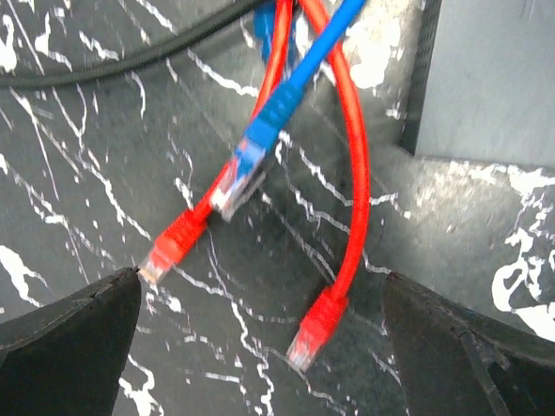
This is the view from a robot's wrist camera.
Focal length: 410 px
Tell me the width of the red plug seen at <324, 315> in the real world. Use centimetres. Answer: 1.4 centimetres
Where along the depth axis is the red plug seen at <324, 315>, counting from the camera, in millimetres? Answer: 170 millimetres
